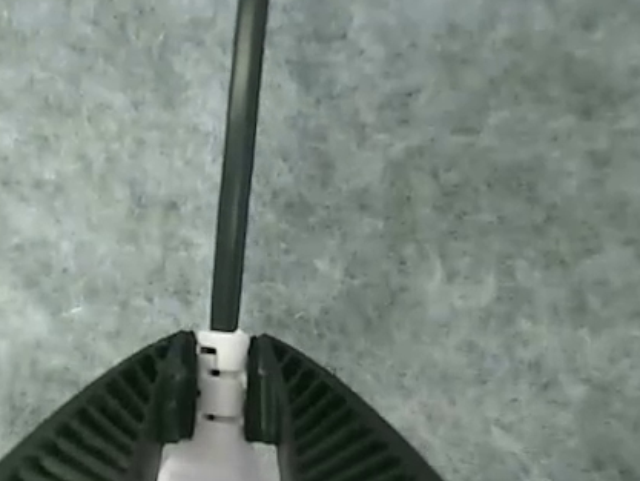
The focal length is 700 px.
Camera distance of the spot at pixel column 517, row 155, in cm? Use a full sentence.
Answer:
The spot at pixel column 517, row 155 lies at roughly 15.2 cm from the camera.
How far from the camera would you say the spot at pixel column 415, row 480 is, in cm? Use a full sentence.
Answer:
The image puts the spot at pixel column 415, row 480 at a depth of 9.3 cm.
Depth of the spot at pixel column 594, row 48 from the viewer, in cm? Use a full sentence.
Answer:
The camera is separated from the spot at pixel column 594, row 48 by 15.1 cm.
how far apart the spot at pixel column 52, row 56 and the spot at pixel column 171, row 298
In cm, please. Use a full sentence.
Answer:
The Euclidean distance from the spot at pixel column 52, row 56 to the spot at pixel column 171, row 298 measures 5.6 cm.
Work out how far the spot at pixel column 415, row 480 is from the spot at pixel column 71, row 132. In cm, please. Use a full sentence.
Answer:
The distance separating the spot at pixel column 415, row 480 and the spot at pixel column 71, row 132 is roughly 9.6 cm.
